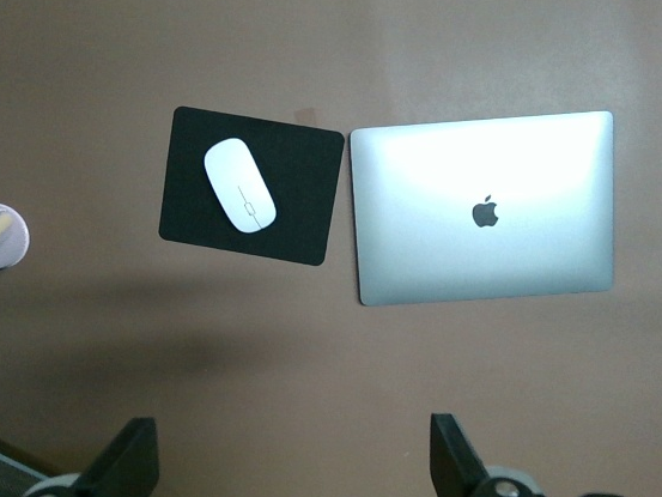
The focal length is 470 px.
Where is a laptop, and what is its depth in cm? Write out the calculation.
Location: (480, 208)
Opposite edges: (354, 217), (612, 200)
Size in the image = sqrt((612 - 354)^2 + (217 - 200)^2) = 259 px
True size: about 30.3 cm
Distance = focal length * true size / size in the image = 470 * 30.3 / 259 = 55.0 cm
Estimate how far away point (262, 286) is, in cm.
57.3
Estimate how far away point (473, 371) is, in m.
0.578
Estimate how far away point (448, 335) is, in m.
0.573
